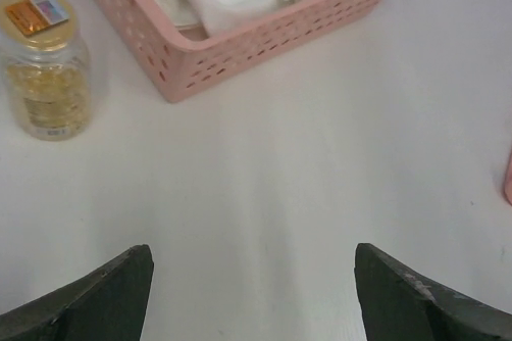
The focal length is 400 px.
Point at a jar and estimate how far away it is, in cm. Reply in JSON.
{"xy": [42, 53], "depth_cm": 20.1}
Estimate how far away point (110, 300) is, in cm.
10.5
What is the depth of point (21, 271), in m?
0.246
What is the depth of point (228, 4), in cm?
29.2
